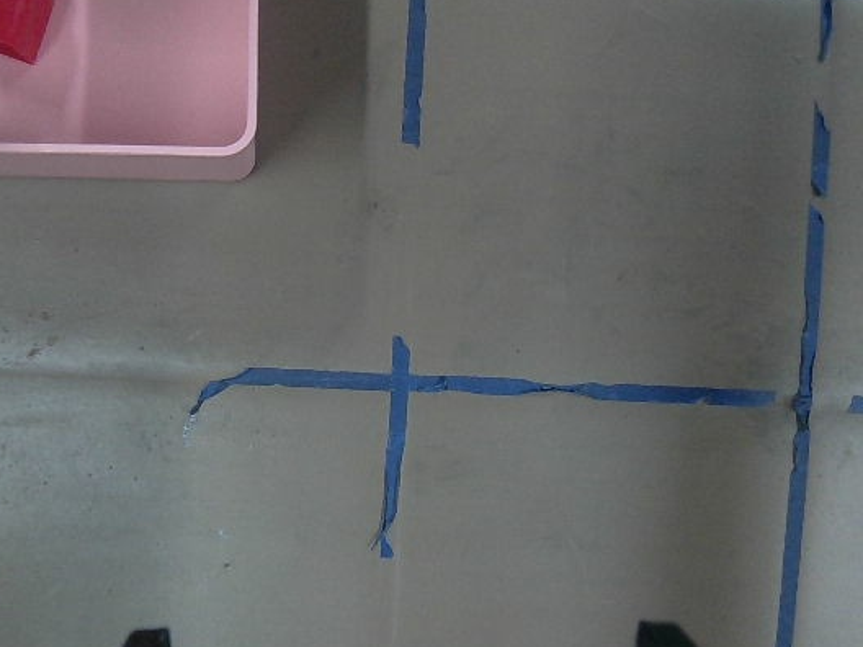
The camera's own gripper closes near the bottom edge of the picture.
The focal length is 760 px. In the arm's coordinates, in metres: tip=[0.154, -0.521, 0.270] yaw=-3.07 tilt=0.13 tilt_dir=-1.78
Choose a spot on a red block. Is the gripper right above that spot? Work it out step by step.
Red block: pixel (4, 13)
Spot straight below the gripper: (349, 478)
Error right in the picture: about -0.170 m
Error up in the picture: about 0.244 m
Picture right, in the arm's axes = (cos(yaw), sin(yaw)) = (cos(-3.07), sin(-3.07)) = (-0.997, -0.072)
Picture up, in the arm's axes = (-sin(yaw), cos(yaw)) = (0.072, -0.997)
Move = error right * picture right + error up * picture up = -0.170 * (-0.997, -0.072) + 0.244 * (0.072, -0.997) = (0.187, -0.231) m
Target = tip + move = (0.154, -0.521) + (0.187, -0.231) = (0.341, -0.752) m
Distance to move = sqrt(0.187^2 + (-0.231)^2) = 0.297 m
Lined up (within 0.02 m)? 0.297 >= 0.02, so no
